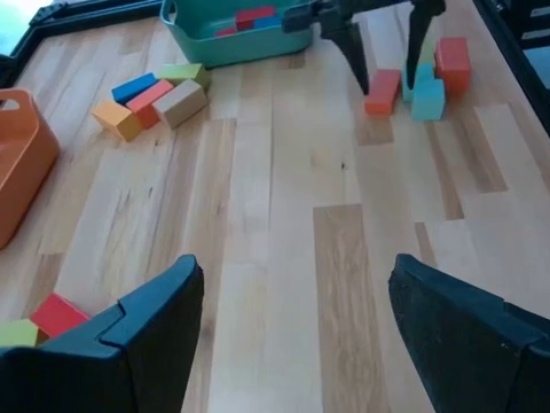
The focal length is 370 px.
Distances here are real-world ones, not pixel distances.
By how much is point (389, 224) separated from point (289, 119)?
0.597ft

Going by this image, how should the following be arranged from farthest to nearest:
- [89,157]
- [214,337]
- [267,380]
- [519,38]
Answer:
1. [519,38]
2. [89,157]
3. [214,337]
4. [267,380]

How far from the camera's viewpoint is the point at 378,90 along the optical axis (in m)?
0.429

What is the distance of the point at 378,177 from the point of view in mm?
381

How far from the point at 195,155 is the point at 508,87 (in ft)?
1.195

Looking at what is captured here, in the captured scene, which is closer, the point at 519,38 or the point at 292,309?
the point at 292,309

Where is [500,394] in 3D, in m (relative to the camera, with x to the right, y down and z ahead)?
(0.039, 0.032, 0.065)

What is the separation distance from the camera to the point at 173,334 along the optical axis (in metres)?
0.078

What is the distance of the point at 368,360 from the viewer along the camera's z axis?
0.284m

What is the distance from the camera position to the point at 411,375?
27.4 cm

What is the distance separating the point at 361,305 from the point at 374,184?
0.418 feet

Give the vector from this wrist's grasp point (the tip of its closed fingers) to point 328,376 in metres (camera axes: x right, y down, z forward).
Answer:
(0.034, 0.110, 0.172)

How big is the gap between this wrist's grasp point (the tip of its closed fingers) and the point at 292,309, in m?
0.218

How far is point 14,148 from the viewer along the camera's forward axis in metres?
0.502

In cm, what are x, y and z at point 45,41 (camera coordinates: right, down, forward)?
(-43.6, -31.2, 68.2)

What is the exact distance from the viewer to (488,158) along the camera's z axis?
373 millimetres

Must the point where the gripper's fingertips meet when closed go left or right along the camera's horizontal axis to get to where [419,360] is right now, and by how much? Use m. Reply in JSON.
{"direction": "right", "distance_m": 0.029}

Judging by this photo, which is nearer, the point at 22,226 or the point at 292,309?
the point at 292,309

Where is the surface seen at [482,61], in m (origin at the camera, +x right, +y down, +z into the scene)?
(0.250, -0.174, 0.454)

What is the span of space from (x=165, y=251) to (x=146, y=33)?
1.470 feet

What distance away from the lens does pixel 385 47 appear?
50.1 cm

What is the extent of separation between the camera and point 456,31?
19.45 inches

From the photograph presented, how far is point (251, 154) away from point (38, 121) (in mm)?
265

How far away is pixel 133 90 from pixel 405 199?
0.368 metres

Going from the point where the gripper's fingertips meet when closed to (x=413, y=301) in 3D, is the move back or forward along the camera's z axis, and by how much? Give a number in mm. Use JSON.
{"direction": "back", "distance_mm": 17}

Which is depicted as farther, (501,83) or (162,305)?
(501,83)

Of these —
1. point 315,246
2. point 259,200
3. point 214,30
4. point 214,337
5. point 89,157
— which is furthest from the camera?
point 214,30
